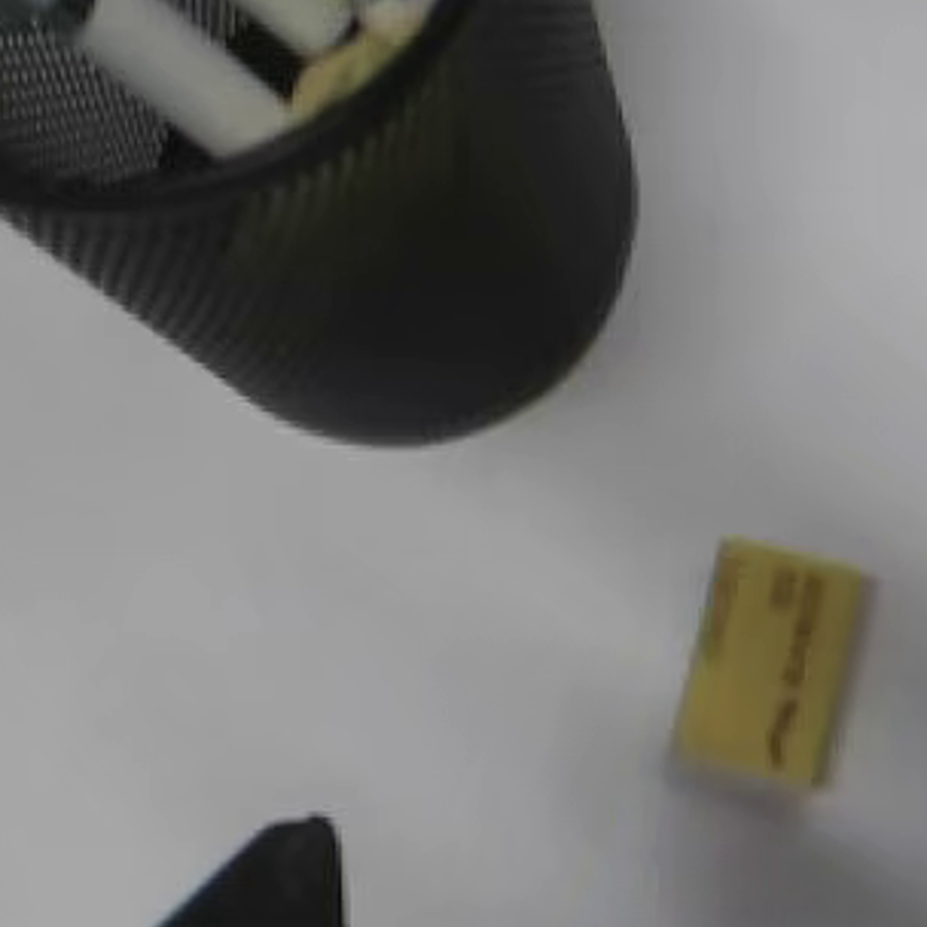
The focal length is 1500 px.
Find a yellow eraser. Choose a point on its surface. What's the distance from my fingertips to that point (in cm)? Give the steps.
Where the fingertips would meet: at (644, 924), depth ≈ 12.0 cm
Yellow eraser: at (760, 712), depth ≈ 21.1 cm
Forward = object depth − fingertip depth = 21.1 − 12.0 = 9.1 cm
Right of the fingertips ≈ 1.8 cm
Down from the fingertips ≈ -0.6 cm
Distance = √(forward² + right² + down²) = √(9.1² + 1.8² + (-0.6)²) = 9.3 cm
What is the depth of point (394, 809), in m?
0.226
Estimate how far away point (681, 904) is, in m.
0.219
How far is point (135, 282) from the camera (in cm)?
16.2
